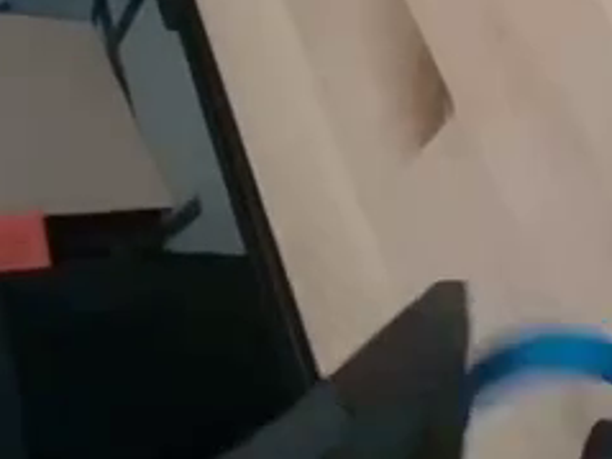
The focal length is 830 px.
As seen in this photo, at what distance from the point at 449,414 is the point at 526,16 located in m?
0.13

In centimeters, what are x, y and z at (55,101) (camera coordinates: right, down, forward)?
(-67.7, -36.2, 247.9)

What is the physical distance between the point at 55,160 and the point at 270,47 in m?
2.13

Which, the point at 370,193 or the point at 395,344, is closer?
the point at 395,344

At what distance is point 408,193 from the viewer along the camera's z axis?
0.22 meters

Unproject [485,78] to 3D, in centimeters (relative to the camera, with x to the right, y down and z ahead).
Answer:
(4.4, -3.7, 19.7)

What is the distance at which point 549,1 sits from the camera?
0.591 feet

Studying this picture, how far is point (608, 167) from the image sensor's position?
16.7cm

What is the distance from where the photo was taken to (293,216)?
0.27 meters

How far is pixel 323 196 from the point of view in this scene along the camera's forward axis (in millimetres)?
256

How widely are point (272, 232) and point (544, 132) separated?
0.12 metres

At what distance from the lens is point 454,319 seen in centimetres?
9.1

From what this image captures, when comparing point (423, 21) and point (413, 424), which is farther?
point (423, 21)

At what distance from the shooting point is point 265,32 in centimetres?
28.4

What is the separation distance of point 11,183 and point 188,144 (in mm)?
420

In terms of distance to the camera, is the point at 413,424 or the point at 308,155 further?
the point at 308,155

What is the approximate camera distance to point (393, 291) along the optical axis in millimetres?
229
